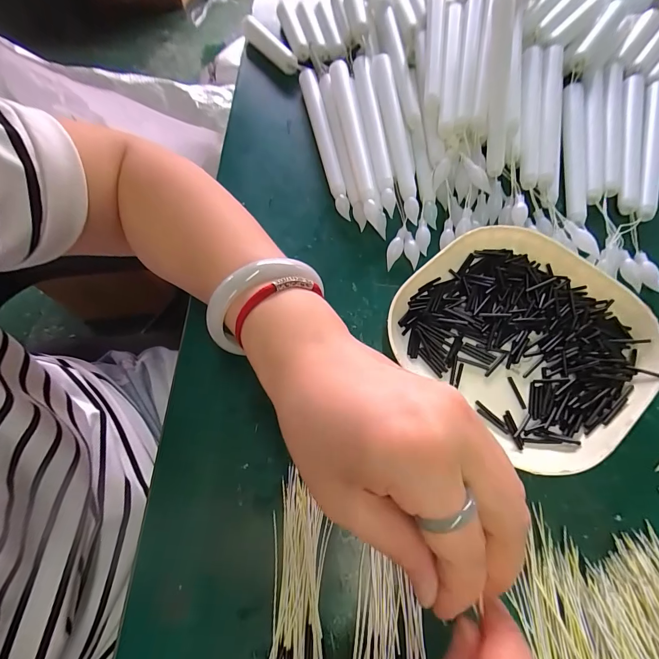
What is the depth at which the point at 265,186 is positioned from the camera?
0.982ft

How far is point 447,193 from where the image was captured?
272mm

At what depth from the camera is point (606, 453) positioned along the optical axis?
18.5 centimetres

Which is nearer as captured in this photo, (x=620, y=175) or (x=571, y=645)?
(x=571, y=645)

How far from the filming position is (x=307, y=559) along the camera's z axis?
7.13 inches

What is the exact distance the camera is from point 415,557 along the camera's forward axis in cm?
13.1

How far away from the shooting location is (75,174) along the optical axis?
0.200 meters

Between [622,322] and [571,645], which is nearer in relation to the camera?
[571,645]

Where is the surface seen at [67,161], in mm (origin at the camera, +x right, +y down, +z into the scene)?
(-145, -93, 197)

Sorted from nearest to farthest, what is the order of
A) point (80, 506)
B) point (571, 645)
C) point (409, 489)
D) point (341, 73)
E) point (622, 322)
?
1. point (409, 489)
2. point (571, 645)
3. point (622, 322)
4. point (80, 506)
5. point (341, 73)

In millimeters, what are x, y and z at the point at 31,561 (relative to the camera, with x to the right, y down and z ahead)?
(-188, 146, 224)

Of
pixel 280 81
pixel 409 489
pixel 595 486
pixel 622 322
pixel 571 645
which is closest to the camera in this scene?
pixel 409 489

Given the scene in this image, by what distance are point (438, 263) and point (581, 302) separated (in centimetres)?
9.5

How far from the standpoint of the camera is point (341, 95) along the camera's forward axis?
1.111 ft

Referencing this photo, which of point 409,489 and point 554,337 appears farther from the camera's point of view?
point 554,337

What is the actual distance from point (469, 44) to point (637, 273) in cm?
23.8

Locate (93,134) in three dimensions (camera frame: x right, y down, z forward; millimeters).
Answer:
(-151, -125, 229)

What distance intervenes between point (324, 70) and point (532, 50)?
0.603 ft

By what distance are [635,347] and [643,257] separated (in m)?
0.075

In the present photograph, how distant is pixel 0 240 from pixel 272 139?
223 millimetres

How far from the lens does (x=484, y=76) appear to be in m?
0.304

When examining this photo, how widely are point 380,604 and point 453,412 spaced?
124 millimetres

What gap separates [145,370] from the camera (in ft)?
1.297
